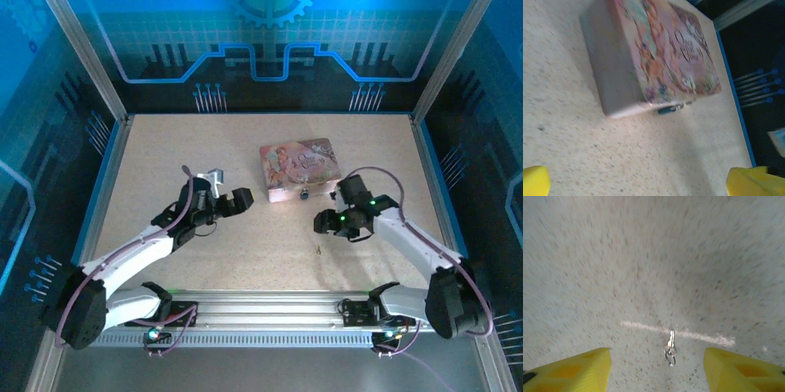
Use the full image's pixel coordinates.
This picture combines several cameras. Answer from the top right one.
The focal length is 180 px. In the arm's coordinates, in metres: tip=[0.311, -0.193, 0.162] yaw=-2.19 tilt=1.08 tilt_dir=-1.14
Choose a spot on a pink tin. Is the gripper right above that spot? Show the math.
Pink tin: at (658, 53)
Going straight down, the gripper lands at: (544, 179)
Error right in the image ≈ 0.092 m
Error up in the image ≈ 0.165 m
Image right, in the arm's axes = (cos(yaw), sin(yaw)) = (cos(-2.19), sin(-2.19)) = (-0.580, -0.814)
Image up, in the arm's axes = (-sin(yaw), cos(yaw)) = (0.814, -0.580)
Move = error right · image right + error up · image up = 0.092 · (-0.580, -0.814) + 0.165 · (0.814, -0.580) = (0.081, -0.171) m
Goal = tip + move = (0.311, -0.193) + (0.081, -0.171) = (0.392, -0.364) m
Distance to move = √(0.081² + (-0.171)²) = 0.189 m
Lined up (within 0.02 m)? 0.189 ≥ 0.02, so no
